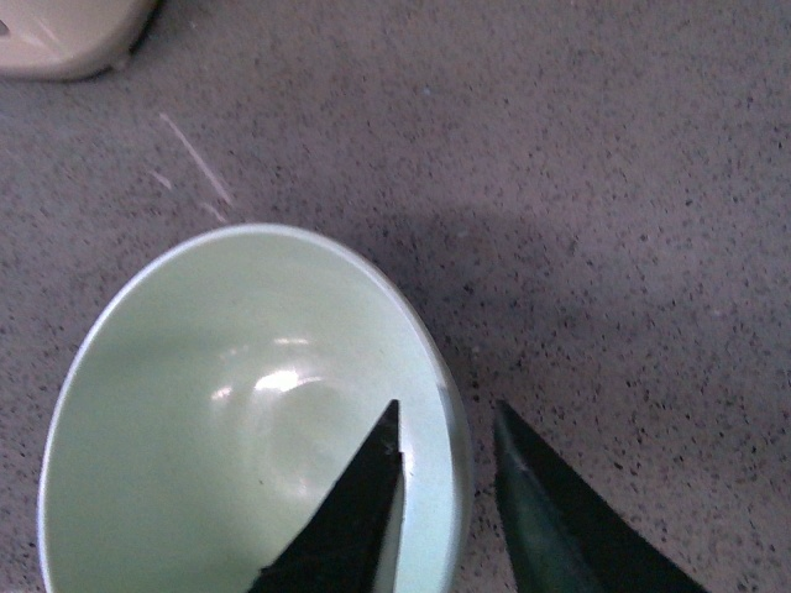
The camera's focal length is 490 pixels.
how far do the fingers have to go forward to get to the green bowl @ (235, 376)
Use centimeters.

7.9

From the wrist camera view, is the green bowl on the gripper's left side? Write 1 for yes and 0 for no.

1

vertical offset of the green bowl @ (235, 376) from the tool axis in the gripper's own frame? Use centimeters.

5.4 down

